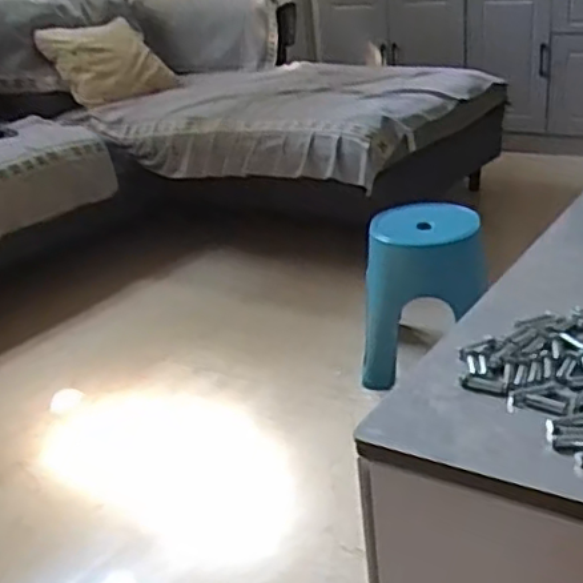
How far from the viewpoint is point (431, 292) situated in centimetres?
170.3

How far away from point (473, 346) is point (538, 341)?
0.076m

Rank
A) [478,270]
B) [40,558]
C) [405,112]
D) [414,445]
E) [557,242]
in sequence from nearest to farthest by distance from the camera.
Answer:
[414,445] < [557,242] < [40,558] < [478,270] < [405,112]

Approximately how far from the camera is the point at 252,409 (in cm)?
198.0

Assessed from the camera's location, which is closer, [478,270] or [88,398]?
[478,270]

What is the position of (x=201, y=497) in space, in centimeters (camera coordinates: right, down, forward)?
(-22.1, 51.1, 193.0)

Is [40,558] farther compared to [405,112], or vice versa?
[405,112]

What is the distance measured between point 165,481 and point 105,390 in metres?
0.276

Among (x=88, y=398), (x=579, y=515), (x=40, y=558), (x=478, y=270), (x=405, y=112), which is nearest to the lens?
(x=579, y=515)

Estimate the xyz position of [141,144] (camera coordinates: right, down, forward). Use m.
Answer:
(-0.507, -0.499, 2.754)

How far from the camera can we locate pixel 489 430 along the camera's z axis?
74.8 cm

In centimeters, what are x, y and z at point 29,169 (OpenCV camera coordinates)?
(-78.2, -36.2, 244.3)

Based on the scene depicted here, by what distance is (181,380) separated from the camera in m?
1.902

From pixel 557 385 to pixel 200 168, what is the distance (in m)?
1.816

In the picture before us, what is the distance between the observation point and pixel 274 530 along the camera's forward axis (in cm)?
200.5

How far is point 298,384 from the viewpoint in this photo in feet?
6.556

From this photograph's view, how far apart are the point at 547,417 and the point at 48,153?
81.84 inches

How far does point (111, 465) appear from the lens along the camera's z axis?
1.802 meters

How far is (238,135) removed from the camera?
7.903ft

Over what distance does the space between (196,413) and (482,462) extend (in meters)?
1.284

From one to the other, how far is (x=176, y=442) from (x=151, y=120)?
136.7 cm

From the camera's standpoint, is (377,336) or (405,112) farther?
(405,112)

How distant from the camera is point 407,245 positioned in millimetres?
1727
